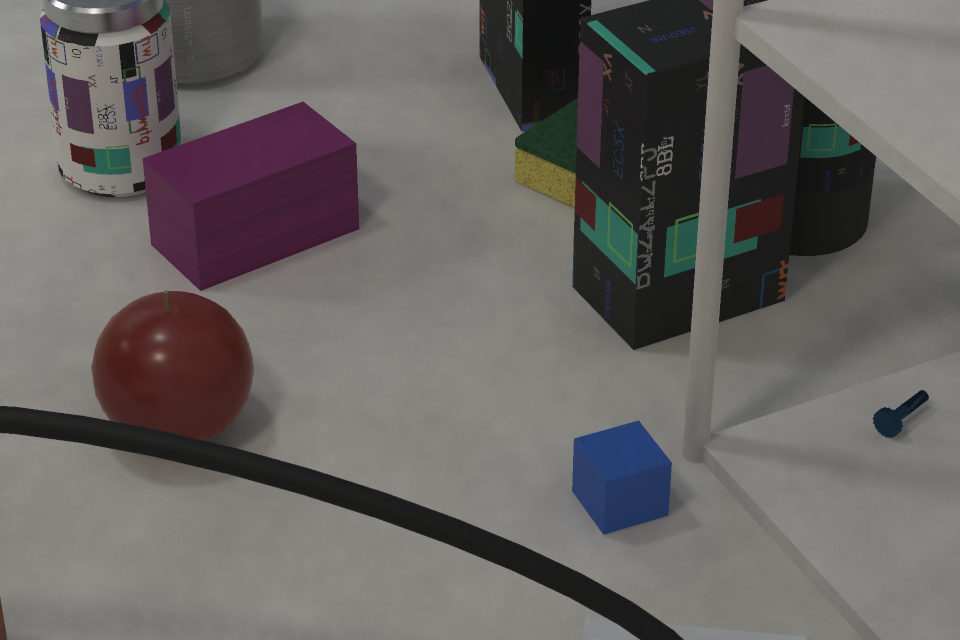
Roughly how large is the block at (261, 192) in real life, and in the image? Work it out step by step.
Physical size ≈ 11.7 cm
Opposite edges: (150, 232), (356, 159)
Size in pixels = √((356 - 150)² + (232 - 159)²) = 219 px
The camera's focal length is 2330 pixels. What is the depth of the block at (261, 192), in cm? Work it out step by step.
Depth = focal length · physical size / size in pixels = 2330 · 11.7 / 219 = 124.5 cm
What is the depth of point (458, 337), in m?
1.186
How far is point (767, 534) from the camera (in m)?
1.065
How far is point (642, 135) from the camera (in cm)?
110.3
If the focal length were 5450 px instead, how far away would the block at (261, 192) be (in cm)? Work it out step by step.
Depth = focal length · physical size / size in pixels = 5450 · 11.7 / 219 = 291.2 cm
